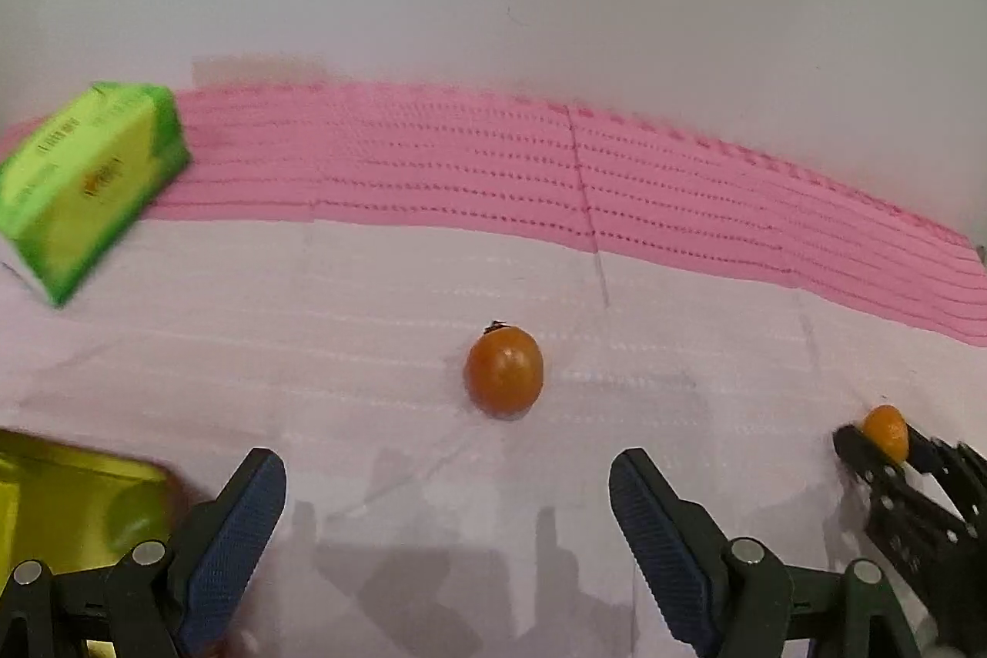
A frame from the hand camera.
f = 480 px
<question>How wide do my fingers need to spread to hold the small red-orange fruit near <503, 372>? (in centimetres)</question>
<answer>About 3.1 centimetres across.</answer>
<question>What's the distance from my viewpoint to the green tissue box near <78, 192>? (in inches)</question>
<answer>Maybe 7.5 inches.</answer>
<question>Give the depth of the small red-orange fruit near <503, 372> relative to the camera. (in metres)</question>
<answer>It's roughly 0.178 metres from the lens.</answer>
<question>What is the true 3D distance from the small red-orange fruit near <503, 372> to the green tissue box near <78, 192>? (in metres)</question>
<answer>Estimated: 0.238 metres.</answer>
